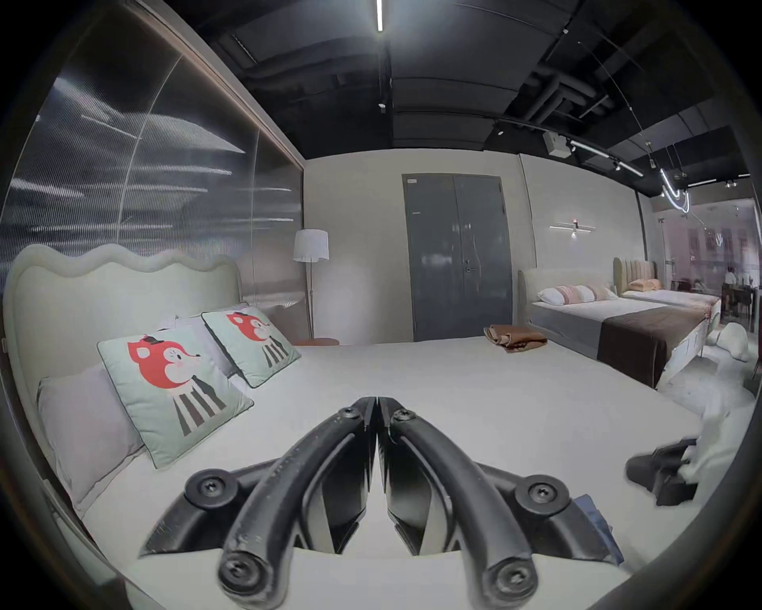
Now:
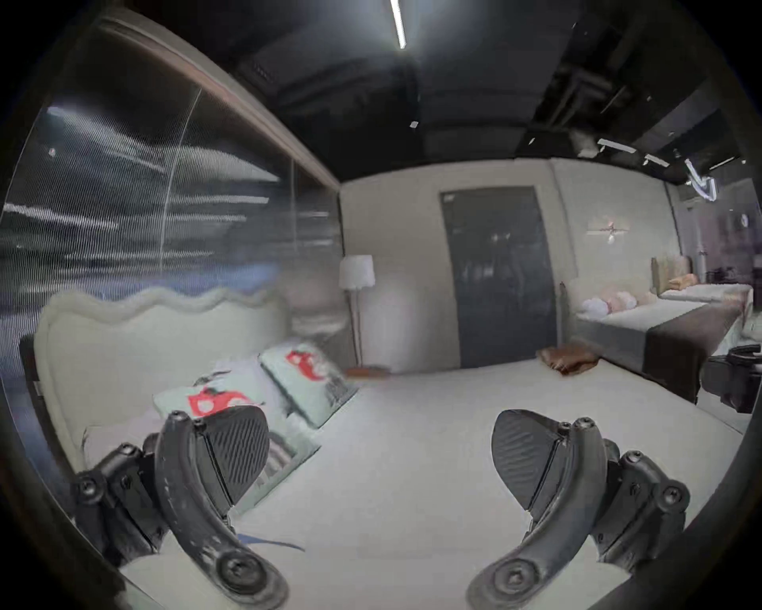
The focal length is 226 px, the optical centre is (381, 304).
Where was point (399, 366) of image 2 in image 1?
[351, 341]
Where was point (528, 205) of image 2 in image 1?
[492, 195]
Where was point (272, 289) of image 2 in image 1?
[225, 257]
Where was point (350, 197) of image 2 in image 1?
[313, 175]
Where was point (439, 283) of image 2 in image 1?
[395, 264]
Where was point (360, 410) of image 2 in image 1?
[299, 373]
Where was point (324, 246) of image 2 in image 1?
[284, 222]
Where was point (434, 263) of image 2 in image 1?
[391, 244]
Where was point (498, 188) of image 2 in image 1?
[462, 176]
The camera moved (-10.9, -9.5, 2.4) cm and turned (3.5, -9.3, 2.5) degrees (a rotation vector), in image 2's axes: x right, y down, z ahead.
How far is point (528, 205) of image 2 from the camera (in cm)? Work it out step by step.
In image 1: (492, 195)
Lens distortion: too large to triangulate
Estimated depth ≈ 250.3 cm
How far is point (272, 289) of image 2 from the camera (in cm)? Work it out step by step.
In image 1: (225, 257)
Lens distortion: too large to triangulate
Estimated depth ≈ 144.8 cm
